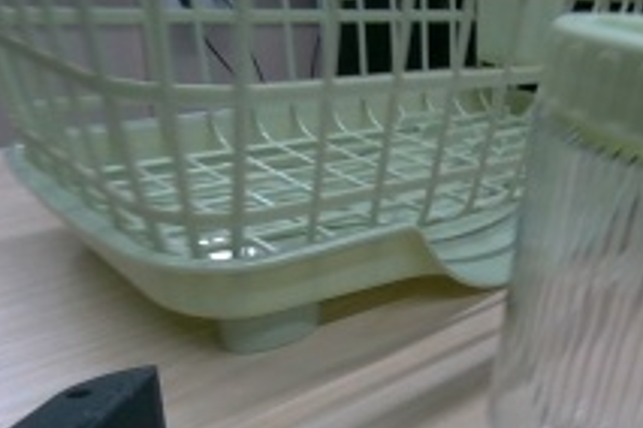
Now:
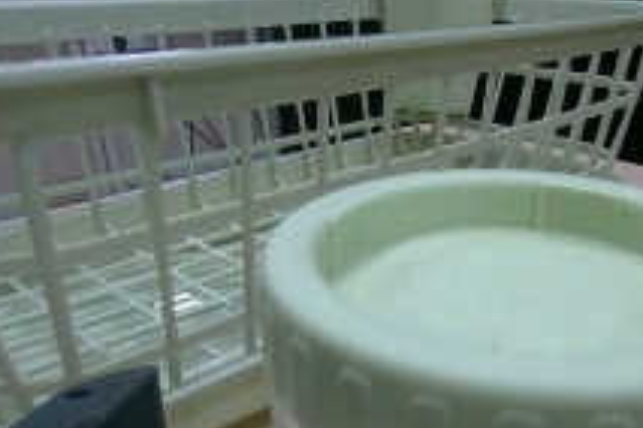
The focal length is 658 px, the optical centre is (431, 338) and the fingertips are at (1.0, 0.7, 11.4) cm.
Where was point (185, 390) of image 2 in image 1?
[318, 246]
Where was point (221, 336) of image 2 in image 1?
[353, 203]
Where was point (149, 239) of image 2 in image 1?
[319, 95]
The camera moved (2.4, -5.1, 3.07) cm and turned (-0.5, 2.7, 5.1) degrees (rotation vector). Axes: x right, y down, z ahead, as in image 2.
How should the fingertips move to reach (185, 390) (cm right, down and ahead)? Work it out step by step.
Match in image 1: (318, 246)
Lens distortion: small
Without the rotation = (318, 246) rotated by (0.5, -2.7, -5.1) degrees = (278, 251)
Disparity in y = 251 - 390 = -139 px
Pixels from centre = 251 - 338 = -87 px
Depth = (focal length × move down - pixels from centre × move ahead) / disparity = (658 × (-5.1) - (-87) × 3.07) / (-139) = (-3355.8 - (-267.09)) / (-139) = -3088.71 / (-139) = 22.2 cm
Right of the camera = (x - centre x) × depth / focal length = (185 - 431) × 22.2 / 658 = -8.3 cm
Down from the camera = (y - centre y) × depth / focal length = (390 - 338) × 22.2 / 658 = 1.8 cm
From the fingertips = (right, down, depth) - fingertips = (-8.3, 1.8, 22.2) - (1.0, 0.7, 11.4) = (-9.3, 1.1, 10.8) cm
If I closed now, would that point be between the fingertips? no
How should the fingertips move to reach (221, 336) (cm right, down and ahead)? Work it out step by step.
Match in image 1: (353, 203)
Lens distortion: small
Without the rotation = (353, 203) rotated by (0.5, -2.7, -5.1) degrees = (309, 205)
Disparity in y = 205 - 336 = -131 px
Pixels from centre = 205 - 338 = -133 px
Depth = (focal length × move down - pixels from centre × move ahead) / disparity = (658 × (-5.1) - (-133) × 3.07) / (-131) = (-3355.8 - (-408.31)) / (-131) = -2947.49 / (-131) = 22.5 cm
Right of the camera = (x - centre x) × depth / focal length = (221 - 431) × 22.5 / 658 = -7.2 cm
Down from the camera = (y - centre y) × depth / focal length = (336 - 338) × 22.5 / 658 = -0.1 cm
From the fingertips = (right, down, depth) - fingertips = (-7.2, -0.1, 22.5) - (1.0, 0.7, 11.4) = (-8.2, -0.8, 11.1) cm
If I closed now, would that point be between the fingertips? no
